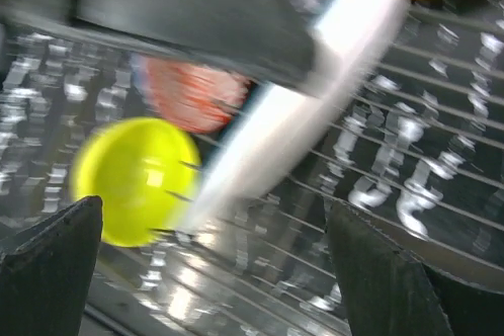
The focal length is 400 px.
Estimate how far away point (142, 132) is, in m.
0.336
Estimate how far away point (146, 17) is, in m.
0.112
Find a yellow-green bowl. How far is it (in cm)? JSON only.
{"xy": [133, 162], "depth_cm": 35.2}
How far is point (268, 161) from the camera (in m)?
0.141
